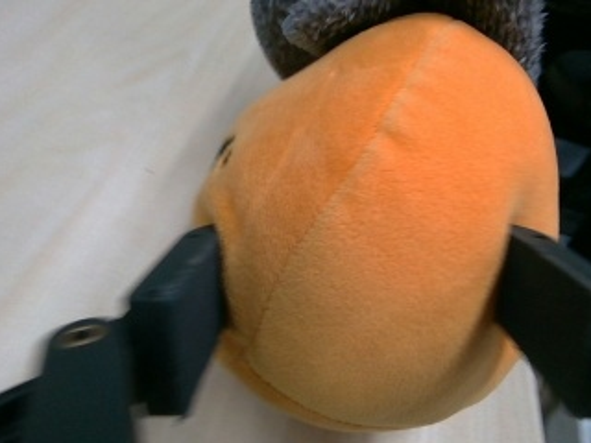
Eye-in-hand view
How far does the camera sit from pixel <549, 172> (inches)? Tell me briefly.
The camera sees pixel <549, 172> at a depth of 3.7 inches.
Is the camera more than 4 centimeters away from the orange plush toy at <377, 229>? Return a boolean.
true
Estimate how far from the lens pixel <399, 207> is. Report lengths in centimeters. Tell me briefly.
Seen from the camera, pixel <399, 207> lies at a depth of 7.5 centimeters.
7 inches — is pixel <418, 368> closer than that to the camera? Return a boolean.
true
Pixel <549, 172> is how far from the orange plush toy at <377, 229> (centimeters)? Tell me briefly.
Between the orange plush toy at <377, 229> and pixel <549, 172>, the distance is 5.2 centimeters.
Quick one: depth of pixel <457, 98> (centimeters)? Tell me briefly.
Seen from the camera, pixel <457, 98> lies at a depth of 8.0 centimeters.
